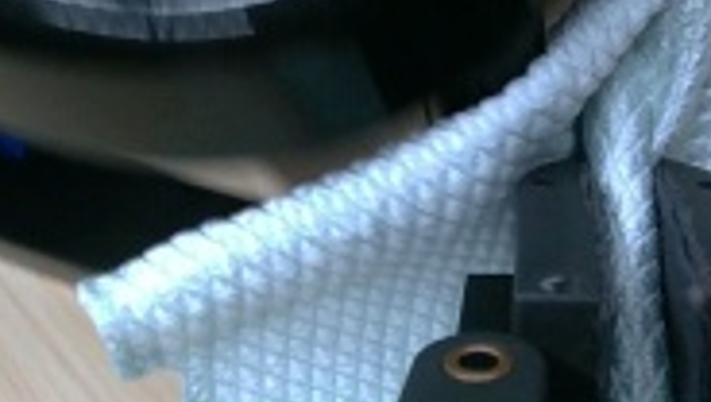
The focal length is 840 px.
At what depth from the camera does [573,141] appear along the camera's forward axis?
0.339 feet

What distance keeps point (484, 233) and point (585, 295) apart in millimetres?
32

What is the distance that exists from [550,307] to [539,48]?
1.97 inches

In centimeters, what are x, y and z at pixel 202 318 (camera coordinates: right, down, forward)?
(-1.7, 1.4, 10.4)

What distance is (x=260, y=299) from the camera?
10.3 centimetres

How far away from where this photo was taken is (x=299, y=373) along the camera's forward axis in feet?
0.344

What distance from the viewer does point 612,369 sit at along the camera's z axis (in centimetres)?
8.0

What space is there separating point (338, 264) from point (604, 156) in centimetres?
3.4

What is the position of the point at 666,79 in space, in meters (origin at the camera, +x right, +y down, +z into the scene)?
(0.040, -0.016, 0.104)

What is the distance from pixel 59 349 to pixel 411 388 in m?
0.151

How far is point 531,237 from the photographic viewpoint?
8.2 centimetres

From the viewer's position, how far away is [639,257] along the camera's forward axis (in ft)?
0.286

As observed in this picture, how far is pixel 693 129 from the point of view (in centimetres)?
10.4

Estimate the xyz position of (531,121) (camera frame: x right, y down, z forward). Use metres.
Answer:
(0.021, -0.009, 0.098)

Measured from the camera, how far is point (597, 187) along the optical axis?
95 millimetres

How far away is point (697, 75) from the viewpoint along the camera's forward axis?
0.333 feet
